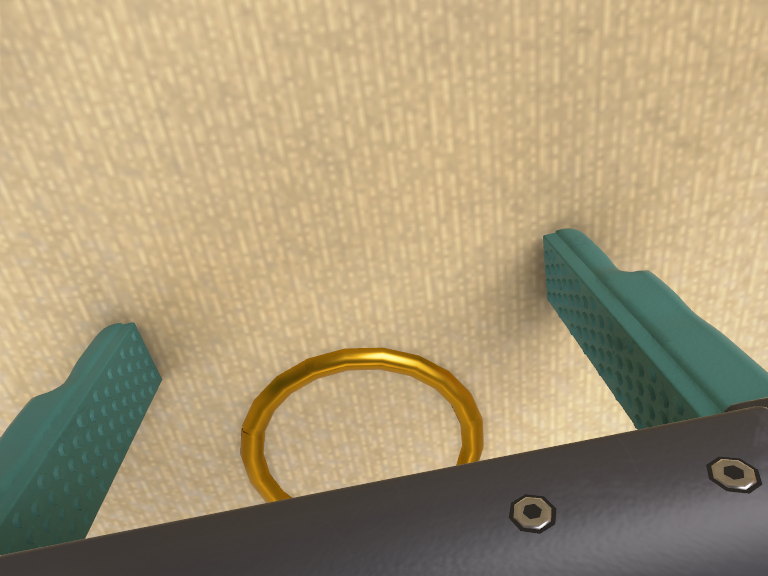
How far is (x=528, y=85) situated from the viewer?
0.415 ft

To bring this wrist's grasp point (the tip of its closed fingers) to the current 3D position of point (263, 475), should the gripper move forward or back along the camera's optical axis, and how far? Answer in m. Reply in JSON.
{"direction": "forward", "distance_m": 0.022}

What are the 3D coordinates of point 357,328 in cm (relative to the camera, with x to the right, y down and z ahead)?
(-0.7, 1.1, 15.4)

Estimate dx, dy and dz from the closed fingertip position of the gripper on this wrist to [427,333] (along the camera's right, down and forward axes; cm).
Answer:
(2.3, 0.7, 0.4)

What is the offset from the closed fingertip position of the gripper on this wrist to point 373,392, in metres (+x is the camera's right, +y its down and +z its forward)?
(0.008, 0.026, 0.012)

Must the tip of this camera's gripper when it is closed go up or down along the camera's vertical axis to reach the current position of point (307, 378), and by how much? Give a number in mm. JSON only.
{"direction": "down", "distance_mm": 20}

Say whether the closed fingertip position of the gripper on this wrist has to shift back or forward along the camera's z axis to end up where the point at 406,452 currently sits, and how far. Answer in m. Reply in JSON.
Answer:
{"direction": "forward", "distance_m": 0.024}

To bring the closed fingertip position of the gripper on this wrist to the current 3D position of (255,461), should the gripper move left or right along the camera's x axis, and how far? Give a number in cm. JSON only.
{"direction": "left", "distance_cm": 2.9}

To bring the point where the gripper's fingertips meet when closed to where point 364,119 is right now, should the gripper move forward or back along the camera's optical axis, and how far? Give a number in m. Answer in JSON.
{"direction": "back", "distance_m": 0.025}

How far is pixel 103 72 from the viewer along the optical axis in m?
0.12

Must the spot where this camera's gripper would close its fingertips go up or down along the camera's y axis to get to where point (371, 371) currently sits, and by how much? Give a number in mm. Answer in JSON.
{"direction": "down", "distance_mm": 19}

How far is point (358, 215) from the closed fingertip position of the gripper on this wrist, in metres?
0.03

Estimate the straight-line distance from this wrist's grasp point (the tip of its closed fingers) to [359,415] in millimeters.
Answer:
37

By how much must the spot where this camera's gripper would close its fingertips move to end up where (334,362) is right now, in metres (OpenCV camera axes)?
(-0.003, 0.016, 0.003)

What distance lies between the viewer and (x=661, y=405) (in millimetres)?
91

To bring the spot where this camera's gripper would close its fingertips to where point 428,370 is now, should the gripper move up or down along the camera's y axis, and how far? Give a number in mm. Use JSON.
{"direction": "down", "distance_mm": 18}

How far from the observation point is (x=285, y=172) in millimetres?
132

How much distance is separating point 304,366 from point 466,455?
6.1cm

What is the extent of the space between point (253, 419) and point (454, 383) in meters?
0.06
